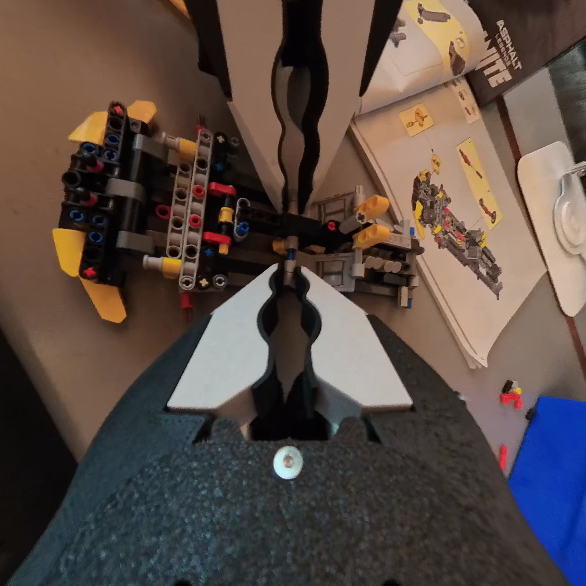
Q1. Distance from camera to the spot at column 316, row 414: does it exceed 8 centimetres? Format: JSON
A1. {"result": true}

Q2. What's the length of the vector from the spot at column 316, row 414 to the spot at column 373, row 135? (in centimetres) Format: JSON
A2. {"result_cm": 22.9}

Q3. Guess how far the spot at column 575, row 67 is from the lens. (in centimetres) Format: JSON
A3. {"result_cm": 200.3}

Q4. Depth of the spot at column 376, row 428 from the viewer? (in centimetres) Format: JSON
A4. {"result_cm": 6.0}

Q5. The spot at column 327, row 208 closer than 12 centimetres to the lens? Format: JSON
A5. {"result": false}

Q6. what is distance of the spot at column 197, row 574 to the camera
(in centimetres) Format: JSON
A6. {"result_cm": 3.7}

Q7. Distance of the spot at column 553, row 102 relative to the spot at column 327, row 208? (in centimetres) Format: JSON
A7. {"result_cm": 47.9}

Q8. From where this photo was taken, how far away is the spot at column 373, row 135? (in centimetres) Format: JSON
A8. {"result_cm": 21.2}

